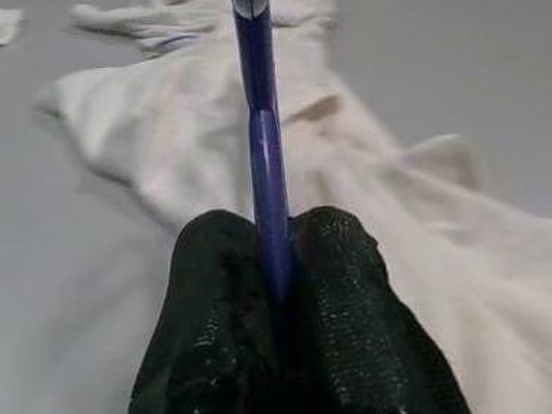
farther one between pixel (320, 249) and pixel (309, 36)	Pixel (309, 36).
farther one between pixel (326, 291) and pixel (34, 336)	Pixel (34, 336).
farther one between pixel (215, 333) and pixel (475, 316)	Pixel (475, 316).
pixel (371, 248) depth value	81 millimetres.
